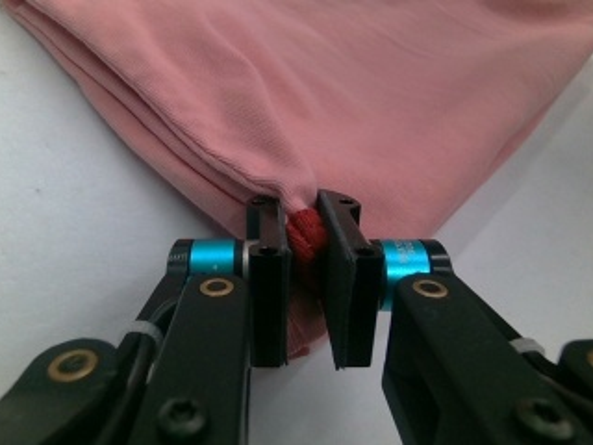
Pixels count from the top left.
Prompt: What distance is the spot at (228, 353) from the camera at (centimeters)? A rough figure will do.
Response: 5

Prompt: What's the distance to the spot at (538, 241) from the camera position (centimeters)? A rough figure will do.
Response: 18

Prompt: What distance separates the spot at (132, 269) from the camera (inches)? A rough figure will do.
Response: 4

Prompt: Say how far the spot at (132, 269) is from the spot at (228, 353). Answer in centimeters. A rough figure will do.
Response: 6

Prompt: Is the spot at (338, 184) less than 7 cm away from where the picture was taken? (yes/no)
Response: no

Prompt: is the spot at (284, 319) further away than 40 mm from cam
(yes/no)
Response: yes

